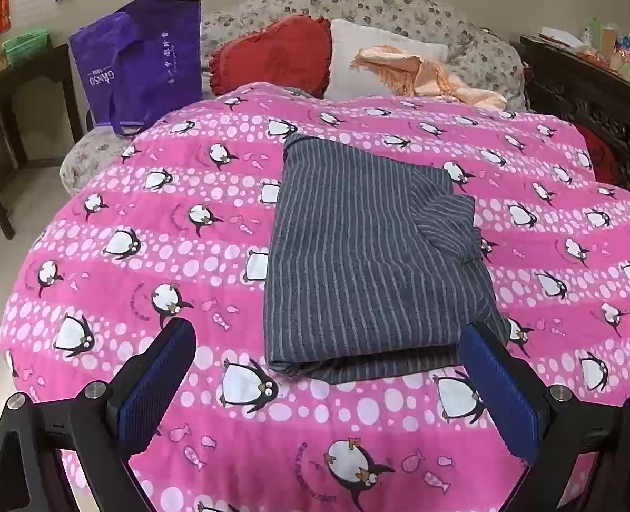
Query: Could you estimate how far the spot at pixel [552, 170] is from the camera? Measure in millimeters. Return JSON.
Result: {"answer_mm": 509}
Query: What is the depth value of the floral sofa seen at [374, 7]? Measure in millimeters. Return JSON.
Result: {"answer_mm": 878}
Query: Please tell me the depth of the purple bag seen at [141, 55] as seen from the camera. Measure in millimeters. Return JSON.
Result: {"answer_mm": 581}
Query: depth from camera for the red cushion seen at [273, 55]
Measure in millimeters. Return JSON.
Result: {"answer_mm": 880}
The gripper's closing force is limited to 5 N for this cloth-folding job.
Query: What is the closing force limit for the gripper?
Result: 5 N
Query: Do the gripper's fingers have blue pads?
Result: Yes, both do.
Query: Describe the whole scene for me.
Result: A folded dark grey striped cloth lies on a wide pink fabric printed with penguins and dots, with two gripper fingers reaching in from the bottom of the view. Behind it is a floral sofa with a red cushion, a white cushion, a peach-coloured cloth and a purple bag. Dark furniture stands on both sides of the room.
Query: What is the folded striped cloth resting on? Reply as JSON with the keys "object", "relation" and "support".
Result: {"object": "folded striped cloth", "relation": "on", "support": "pink penguin-print fabric"}
